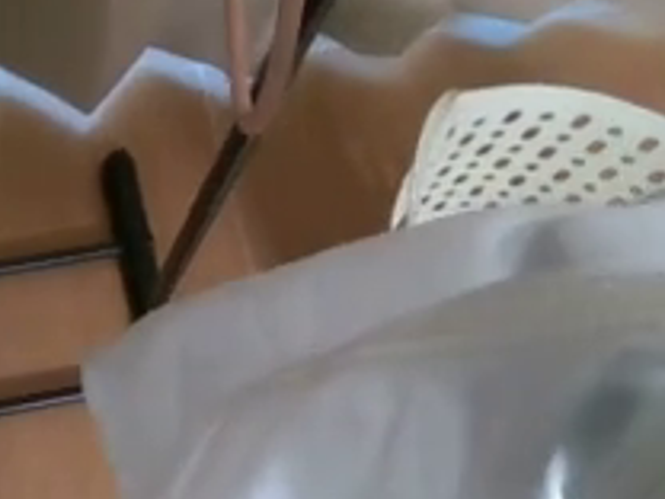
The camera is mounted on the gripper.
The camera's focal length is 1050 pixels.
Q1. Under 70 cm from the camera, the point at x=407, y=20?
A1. Nope.

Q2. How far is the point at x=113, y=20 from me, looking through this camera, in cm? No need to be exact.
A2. It's about 110 cm away.

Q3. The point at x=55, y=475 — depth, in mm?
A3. Approximately 1152 mm.

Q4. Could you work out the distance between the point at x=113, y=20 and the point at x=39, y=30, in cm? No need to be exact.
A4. Just about 10 cm.

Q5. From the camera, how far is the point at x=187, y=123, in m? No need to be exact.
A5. The camera is 1.36 m from the point at x=187, y=123.

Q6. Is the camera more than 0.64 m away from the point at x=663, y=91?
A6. Yep.

